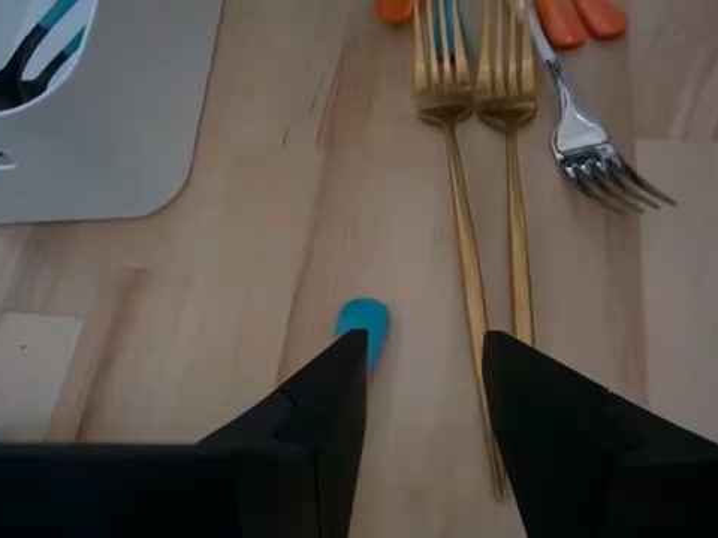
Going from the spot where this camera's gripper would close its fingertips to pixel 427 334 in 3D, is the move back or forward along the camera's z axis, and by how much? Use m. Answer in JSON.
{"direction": "forward", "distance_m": 0.080}

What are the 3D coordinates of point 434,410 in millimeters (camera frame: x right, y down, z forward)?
(28, 52, 178)

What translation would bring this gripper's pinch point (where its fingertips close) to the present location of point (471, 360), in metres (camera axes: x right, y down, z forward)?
(0.026, 0.015, 0.073)

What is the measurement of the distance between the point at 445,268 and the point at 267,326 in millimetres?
77

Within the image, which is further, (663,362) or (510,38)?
(510,38)

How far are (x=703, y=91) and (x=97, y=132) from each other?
252 millimetres

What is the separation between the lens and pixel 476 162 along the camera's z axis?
0.213 metres

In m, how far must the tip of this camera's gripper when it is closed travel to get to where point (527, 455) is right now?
0.033

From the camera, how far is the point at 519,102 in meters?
0.218

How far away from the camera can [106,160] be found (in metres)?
0.193

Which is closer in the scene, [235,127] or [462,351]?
[462,351]

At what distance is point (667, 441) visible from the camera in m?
0.058

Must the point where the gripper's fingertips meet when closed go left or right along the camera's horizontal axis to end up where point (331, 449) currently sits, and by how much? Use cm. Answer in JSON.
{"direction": "left", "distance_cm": 2.1}

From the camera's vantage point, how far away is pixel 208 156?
0.240 metres

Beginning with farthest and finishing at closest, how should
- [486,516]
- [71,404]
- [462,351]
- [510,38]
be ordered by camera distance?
[510,38] > [71,404] > [462,351] > [486,516]

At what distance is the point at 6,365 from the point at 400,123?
20.4 centimetres

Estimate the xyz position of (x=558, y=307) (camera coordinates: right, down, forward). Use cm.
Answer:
(7.8, 1.5, 18.3)

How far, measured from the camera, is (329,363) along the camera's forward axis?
0.280 ft

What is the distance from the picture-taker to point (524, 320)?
0.181 metres

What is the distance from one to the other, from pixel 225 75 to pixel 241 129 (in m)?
0.038

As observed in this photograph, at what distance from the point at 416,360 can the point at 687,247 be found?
117 millimetres

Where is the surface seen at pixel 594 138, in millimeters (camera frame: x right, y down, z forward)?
(103, -57, 205)

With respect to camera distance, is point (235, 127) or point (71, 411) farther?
point (235, 127)

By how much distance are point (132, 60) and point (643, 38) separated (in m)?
0.226

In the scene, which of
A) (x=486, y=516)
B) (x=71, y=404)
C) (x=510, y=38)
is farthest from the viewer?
(x=510, y=38)

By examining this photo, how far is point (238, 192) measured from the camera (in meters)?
0.229

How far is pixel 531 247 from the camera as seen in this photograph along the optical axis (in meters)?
0.194
